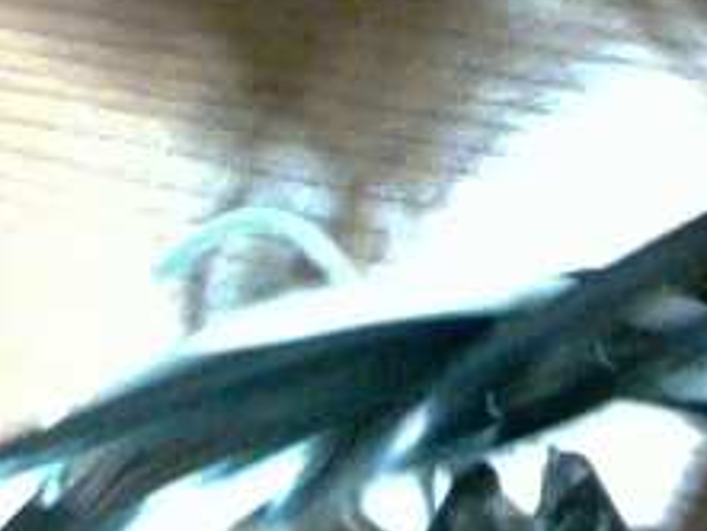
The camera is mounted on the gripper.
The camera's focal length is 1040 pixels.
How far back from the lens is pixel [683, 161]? Looks like 13.3 cm.
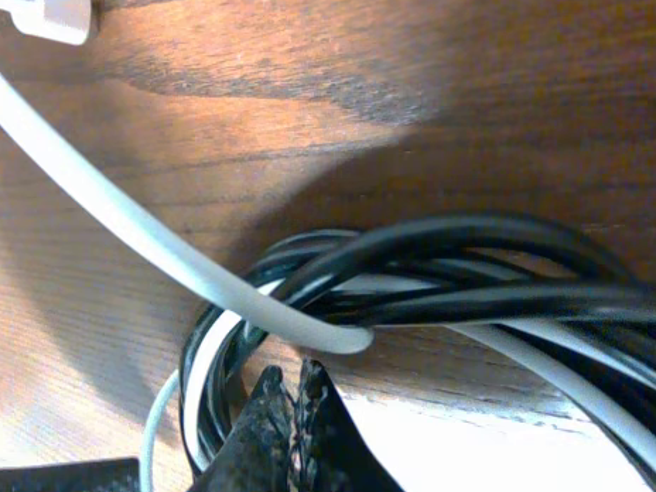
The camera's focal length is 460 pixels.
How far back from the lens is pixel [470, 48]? Looks like 6.3 cm.
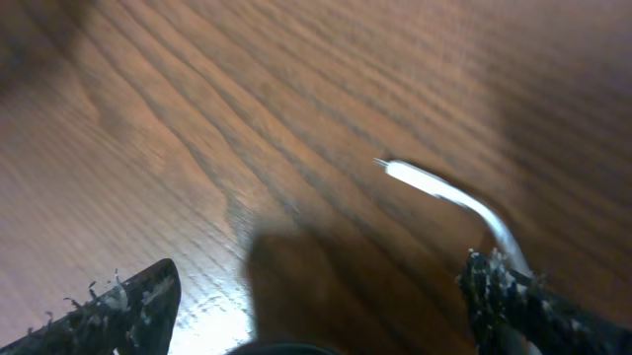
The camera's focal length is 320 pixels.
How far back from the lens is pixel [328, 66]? Looks like 13.3 cm.
